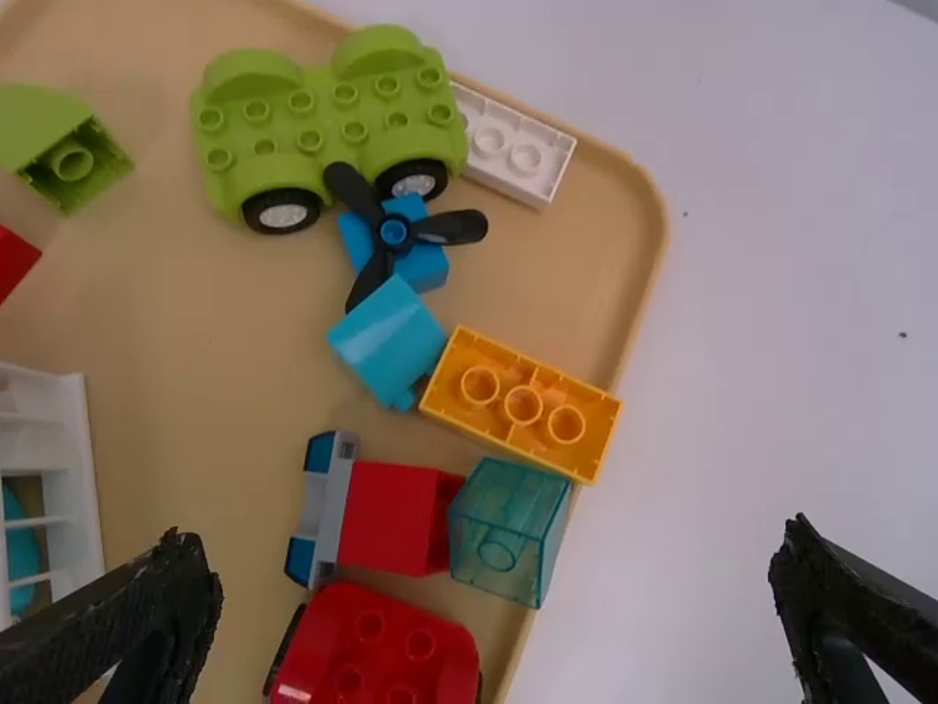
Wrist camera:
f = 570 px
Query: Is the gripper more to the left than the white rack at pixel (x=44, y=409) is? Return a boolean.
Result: false
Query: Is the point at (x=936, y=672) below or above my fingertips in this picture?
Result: below
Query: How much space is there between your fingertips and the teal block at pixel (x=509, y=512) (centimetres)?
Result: 8.8 cm
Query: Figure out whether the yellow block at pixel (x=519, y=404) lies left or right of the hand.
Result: right
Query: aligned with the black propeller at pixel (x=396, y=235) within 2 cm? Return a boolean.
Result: false
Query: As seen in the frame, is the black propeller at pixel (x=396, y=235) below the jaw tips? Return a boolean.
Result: false
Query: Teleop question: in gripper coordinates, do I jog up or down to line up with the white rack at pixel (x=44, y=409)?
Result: down
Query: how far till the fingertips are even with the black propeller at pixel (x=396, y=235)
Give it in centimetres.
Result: 13.0 cm
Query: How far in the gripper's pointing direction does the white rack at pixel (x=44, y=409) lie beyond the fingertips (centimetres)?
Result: 8.6 cm
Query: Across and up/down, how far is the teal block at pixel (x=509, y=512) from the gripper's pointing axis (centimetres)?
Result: right by 0.8 cm; down by 5.1 cm
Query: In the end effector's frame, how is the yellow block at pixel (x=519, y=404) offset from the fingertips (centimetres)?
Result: right by 1.3 cm; down by 3.0 cm; forward by 10.2 cm
